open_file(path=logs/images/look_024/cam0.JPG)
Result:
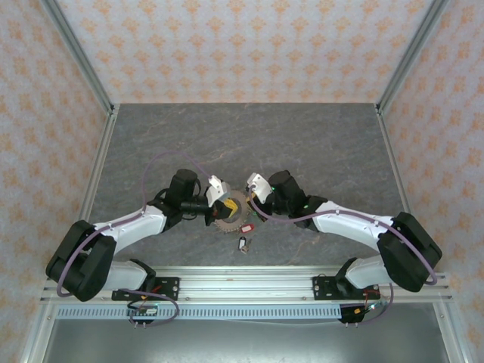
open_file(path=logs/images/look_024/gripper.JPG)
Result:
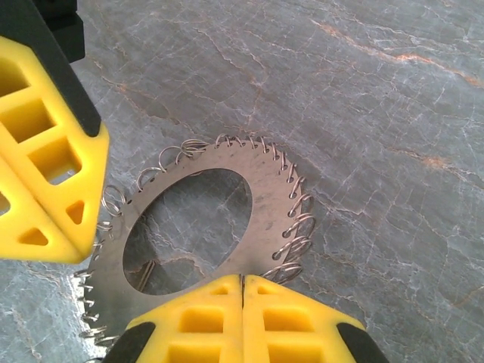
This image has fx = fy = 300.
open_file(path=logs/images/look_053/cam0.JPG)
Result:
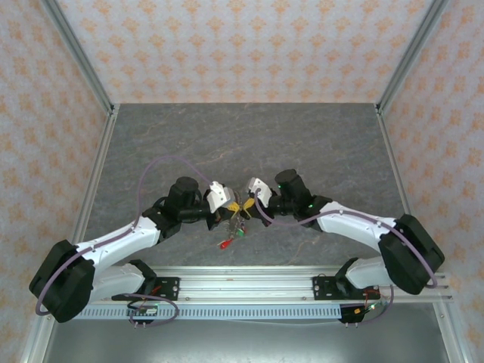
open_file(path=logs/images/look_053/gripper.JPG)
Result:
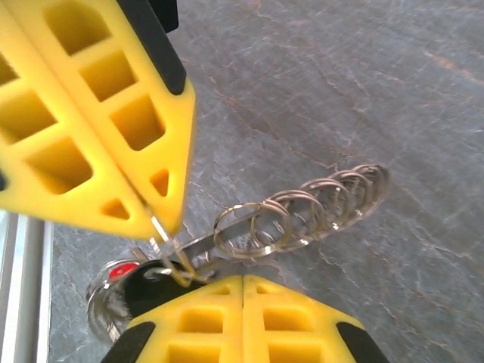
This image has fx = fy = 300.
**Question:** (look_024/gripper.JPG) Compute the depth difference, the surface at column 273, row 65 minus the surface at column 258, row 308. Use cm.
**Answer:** 20.7 centimeters

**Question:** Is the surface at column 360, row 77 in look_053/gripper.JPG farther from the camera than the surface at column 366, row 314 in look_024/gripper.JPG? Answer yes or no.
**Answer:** yes

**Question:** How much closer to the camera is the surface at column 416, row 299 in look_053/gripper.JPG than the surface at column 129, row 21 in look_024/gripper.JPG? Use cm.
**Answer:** 12.9 centimeters

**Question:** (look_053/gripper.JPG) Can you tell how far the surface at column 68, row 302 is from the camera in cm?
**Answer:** 21.6 centimeters

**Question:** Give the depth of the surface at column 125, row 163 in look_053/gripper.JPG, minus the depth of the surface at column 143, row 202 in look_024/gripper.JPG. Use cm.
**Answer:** -14.6 centimeters

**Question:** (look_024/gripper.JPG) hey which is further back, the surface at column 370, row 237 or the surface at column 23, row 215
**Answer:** the surface at column 370, row 237

